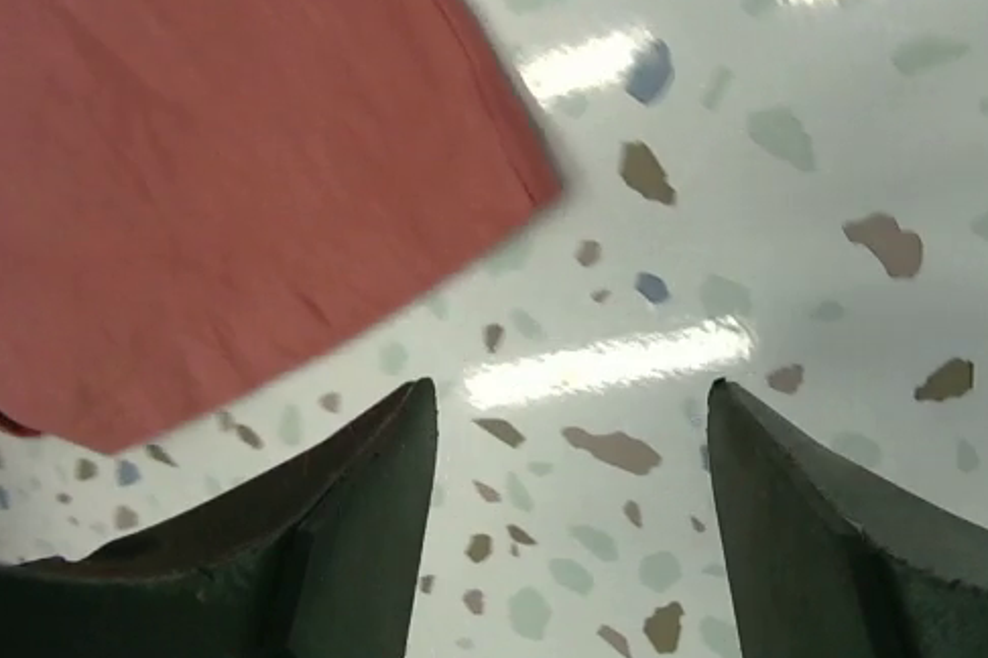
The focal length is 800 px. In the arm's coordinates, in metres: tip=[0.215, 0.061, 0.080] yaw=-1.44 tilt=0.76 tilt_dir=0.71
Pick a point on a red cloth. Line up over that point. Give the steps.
Red cloth: at (220, 118)
Where the gripper would land: (700, 306)
Error right in the image ≈ -0.174 m
Error up in the image ≈ 0.045 m
Image right, in the arm's axes = (cos(yaw), sin(yaw)) = (cos(-1.44), sin(-1.44)) = (0.130, -0.991)
Image up, in the arm's axes = (-sin(yaw), cos(yaw)) = (0.991, 0.130)
Move = error right · image right + error up · image up = -0.174 · (0.130, -0.991) + 0.045 · (0.991, 0.130) = (0.022, 0.178) m
New position = tip + move = (0.215, 0.061) + (0.022, 0.178) = (0.237, 0.239) m
Length of the move = √(0.022² + 0.178²) = 0.179 m
Lined up to begin with (within 0.02 m)? 0.179 ≥ 0.02, so no
